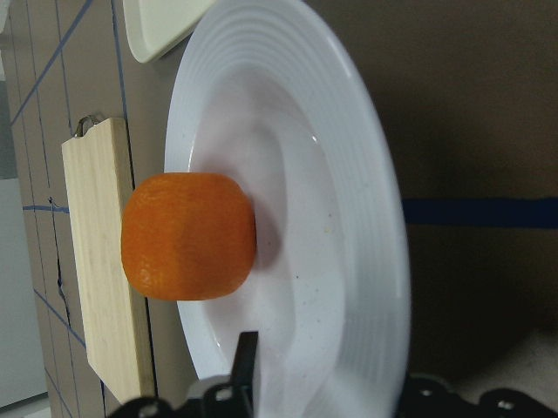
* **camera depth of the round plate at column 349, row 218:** 0.12 m.
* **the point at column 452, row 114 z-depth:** 0.14 m.
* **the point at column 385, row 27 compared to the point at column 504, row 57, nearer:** The point at column 504, row 57.
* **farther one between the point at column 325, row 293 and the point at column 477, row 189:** The point at column 325, row 293.
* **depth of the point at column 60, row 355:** 0.89 m.
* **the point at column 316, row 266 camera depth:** 0.19 m.
